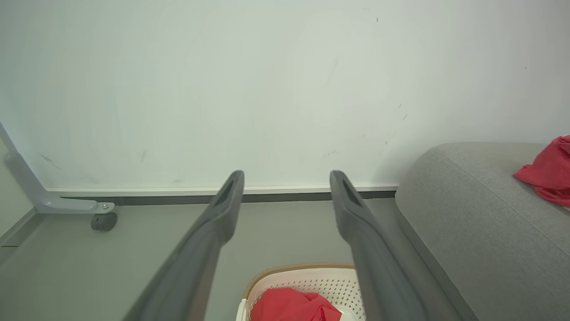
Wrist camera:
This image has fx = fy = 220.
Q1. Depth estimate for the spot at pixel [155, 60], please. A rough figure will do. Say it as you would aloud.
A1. Forty-eight centimetres

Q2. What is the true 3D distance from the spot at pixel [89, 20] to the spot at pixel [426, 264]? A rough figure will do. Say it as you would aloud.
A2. Ninety-nine centimetres

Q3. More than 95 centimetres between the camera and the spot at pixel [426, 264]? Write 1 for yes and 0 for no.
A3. 0

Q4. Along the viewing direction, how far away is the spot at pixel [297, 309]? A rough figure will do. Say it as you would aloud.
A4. Forty-two centimetres

